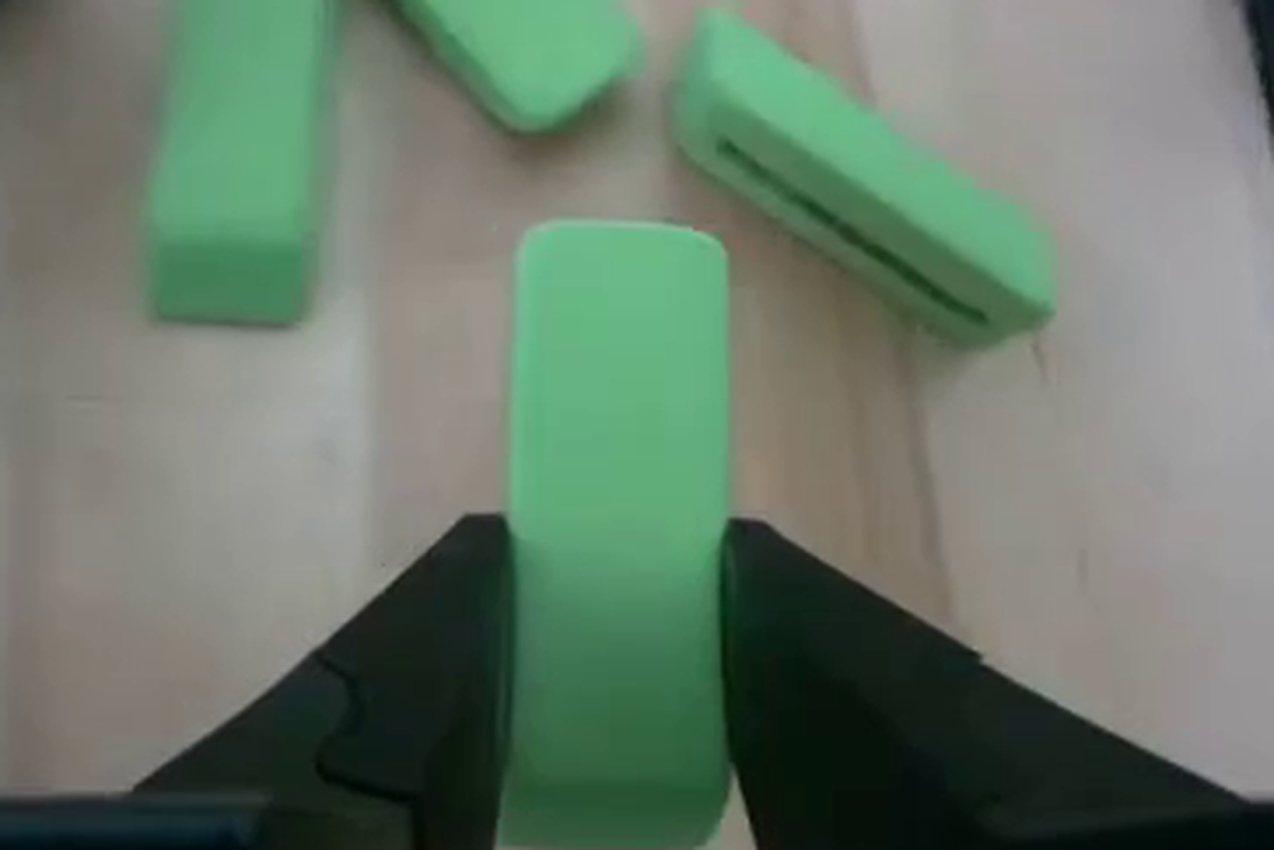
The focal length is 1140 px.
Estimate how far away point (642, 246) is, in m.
0.110
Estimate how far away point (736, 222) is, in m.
0.162
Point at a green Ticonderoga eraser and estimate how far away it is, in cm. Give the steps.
Position in the image: (943, 246)
Endpoints: (685, 71), (1047, 316)
Size in pixels = √((1047 − 685)² + (316 − 71)²) = 437 px
True size ≈ 5.6 cm
Depth = focal length × true size ÷ size in pixels = 1140 × 5.6 ÷ 437 = 14.6 cm
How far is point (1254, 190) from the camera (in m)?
0.172
